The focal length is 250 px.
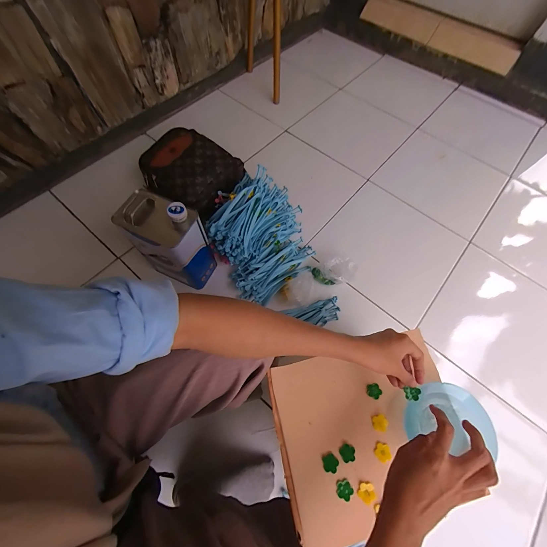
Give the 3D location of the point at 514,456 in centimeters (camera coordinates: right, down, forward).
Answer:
(58.0, 44.2, 60.9)

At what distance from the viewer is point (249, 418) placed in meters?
0.599

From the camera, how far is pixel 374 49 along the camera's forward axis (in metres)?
1.236

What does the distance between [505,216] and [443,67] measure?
758mm

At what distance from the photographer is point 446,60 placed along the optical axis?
3.633 feet

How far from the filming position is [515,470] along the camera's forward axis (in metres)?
0.595

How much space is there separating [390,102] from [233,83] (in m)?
0.727

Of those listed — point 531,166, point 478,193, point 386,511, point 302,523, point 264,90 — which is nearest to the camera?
point 386,511

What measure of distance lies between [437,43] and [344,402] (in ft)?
5.091

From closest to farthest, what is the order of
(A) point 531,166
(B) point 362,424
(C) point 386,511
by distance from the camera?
(C) point 386,511, (B) point 362,424, (A) point 531,166

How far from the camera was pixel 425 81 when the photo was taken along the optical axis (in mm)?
1145

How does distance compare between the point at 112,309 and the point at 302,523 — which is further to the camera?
the point at 302,523

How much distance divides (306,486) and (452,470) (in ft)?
0.614

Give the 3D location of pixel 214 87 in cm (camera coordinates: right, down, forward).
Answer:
(-24.8, -78.4, 106.7)

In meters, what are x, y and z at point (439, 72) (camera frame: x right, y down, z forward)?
(0.755, -0.913, 1.150)

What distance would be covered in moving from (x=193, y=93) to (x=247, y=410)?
114.1 cm

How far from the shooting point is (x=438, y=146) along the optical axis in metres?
0.975

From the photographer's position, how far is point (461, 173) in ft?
3.145

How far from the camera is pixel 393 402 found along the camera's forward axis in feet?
1.310

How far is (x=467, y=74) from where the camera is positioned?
1.100 metres

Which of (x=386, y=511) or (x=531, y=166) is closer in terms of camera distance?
(x=386, y=511)

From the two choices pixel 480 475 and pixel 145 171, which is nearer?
pixel 480 475

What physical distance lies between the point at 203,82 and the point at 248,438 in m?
1.256
